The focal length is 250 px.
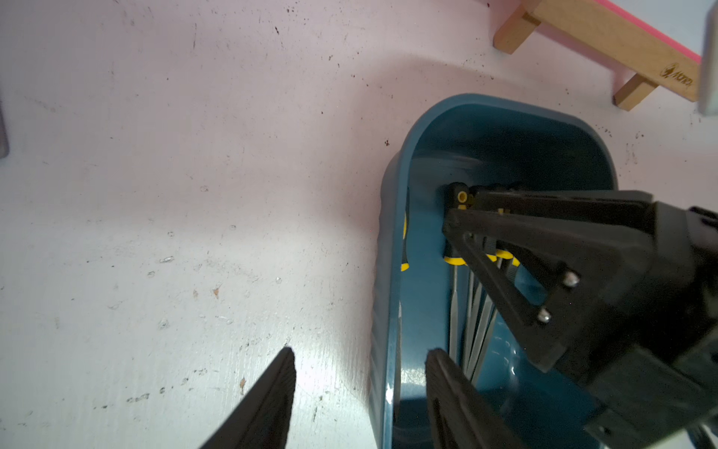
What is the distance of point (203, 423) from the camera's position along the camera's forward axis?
6.55 inches

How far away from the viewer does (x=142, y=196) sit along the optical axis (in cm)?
15.6

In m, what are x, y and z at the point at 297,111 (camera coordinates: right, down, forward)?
(-0.044, -0.073, 0.179)

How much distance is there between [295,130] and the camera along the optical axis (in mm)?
179

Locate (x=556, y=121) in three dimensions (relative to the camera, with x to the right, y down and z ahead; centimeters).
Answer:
(13.1, -6.2, 16.6)

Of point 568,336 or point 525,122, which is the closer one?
point 568,336

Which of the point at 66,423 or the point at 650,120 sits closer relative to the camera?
the point at 66,423

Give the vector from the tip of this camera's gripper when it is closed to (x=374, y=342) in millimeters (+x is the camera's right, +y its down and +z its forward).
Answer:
(11, 33, 88)

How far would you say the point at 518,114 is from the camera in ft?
0.529

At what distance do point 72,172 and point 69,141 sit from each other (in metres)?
0.017

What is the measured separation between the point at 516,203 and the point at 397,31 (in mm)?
153

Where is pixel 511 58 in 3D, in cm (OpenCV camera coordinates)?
(13.7, -13.8, 22.6)

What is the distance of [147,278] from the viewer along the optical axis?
6.19 inches

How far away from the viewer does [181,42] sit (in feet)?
0.528

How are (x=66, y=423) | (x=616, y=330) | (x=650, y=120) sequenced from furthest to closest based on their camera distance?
1. (x=650, y=120)
2. (x=66, y=423)
3. (x=616, y=330)

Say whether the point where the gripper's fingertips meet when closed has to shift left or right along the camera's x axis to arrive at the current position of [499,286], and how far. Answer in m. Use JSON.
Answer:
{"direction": "right", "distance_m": 0.073}

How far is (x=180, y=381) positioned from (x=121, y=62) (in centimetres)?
19.1

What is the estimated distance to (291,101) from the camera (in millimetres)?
178

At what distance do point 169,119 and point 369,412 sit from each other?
23.5 cm

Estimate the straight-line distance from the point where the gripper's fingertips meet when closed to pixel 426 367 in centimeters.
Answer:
2.6

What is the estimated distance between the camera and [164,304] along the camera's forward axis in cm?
16.0

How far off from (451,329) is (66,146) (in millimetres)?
284

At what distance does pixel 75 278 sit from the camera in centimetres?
14.8

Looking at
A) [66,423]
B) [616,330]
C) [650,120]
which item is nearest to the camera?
[616,330]

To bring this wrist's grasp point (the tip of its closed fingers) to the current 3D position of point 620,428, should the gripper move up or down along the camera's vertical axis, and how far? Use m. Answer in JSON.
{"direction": "down", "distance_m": 0.019}

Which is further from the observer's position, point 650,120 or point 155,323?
point 650,120

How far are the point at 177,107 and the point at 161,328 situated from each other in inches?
5.21
